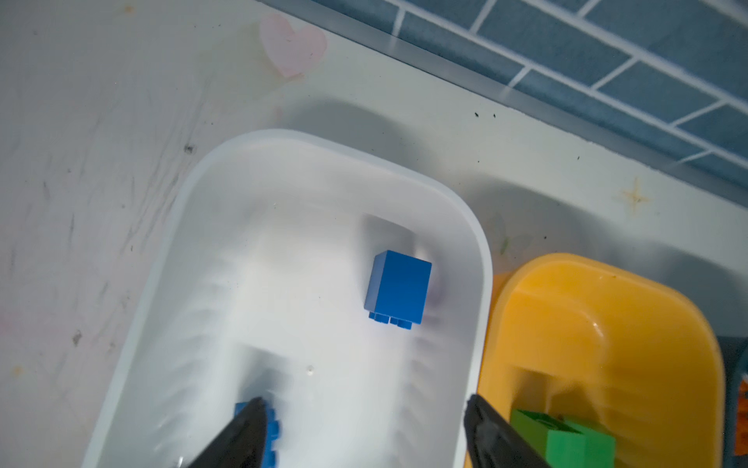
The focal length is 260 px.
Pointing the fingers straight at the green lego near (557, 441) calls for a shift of five inches to the right and four inches down.
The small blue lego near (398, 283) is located three inches from the end effector's fingertips.
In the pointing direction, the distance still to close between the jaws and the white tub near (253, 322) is three inches.
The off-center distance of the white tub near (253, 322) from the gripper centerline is three inches to the left.
